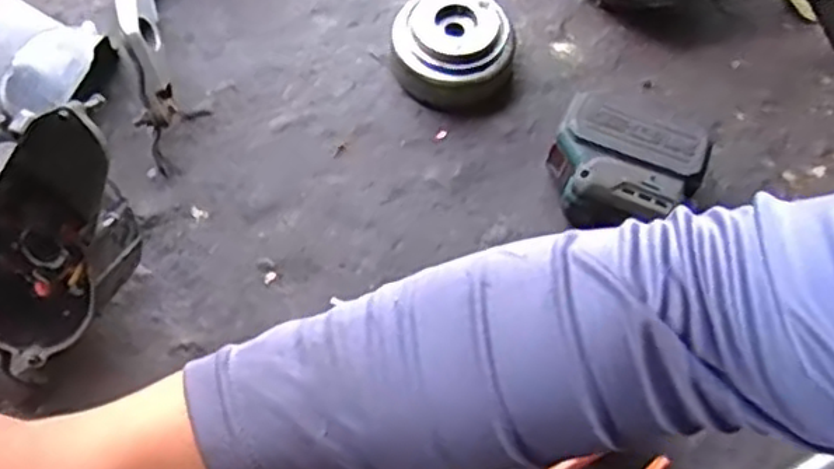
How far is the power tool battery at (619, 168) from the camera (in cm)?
65.0
